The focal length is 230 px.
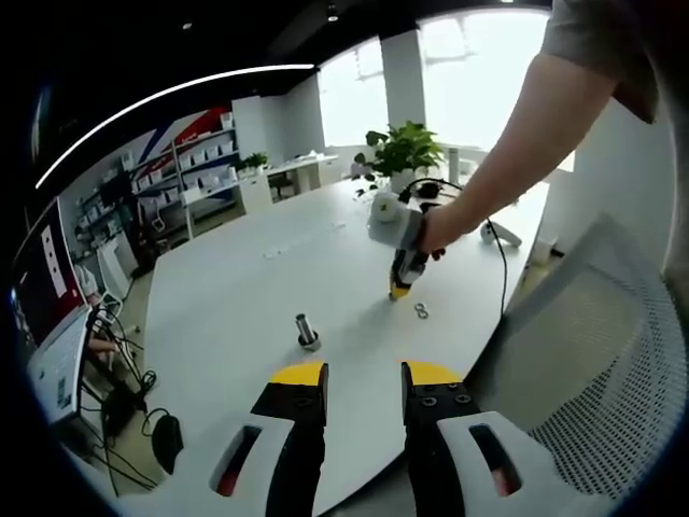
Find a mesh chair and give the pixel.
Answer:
(603, 354)

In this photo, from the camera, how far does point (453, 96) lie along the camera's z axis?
6.592 ft

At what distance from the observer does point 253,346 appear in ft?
1.198

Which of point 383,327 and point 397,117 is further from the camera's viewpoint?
point 397,117

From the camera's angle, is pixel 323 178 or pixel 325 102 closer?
pixel 323 178

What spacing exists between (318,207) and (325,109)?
13.625 ft

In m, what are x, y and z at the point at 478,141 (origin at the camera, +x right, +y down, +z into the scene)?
(1.345, -1.391, 2.109)

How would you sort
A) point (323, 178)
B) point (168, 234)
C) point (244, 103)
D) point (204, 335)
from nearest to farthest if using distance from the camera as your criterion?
point (204, 335) < point (323, 178) < point (168, 234) < point (244, 103)

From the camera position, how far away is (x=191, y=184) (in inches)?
158.97

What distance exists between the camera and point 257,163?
3.036 metres

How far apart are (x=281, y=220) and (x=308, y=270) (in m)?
0.466

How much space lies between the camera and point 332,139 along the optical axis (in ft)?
13.655

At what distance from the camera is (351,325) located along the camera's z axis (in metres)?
0.396

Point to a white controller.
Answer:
(496, 233)

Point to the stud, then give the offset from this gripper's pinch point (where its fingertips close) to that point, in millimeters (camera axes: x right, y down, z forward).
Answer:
(308, 332), offset (-81, 58, 216)

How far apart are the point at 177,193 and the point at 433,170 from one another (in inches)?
211.70

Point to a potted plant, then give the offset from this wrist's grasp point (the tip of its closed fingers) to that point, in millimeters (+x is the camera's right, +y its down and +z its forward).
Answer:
(401,150), offset (182, -560, 813)

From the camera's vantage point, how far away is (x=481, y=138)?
2.055m

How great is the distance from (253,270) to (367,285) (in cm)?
33.3

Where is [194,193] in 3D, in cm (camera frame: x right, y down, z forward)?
(-209.0, -86.8, 219.9)

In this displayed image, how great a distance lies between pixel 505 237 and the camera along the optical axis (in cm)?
56.8
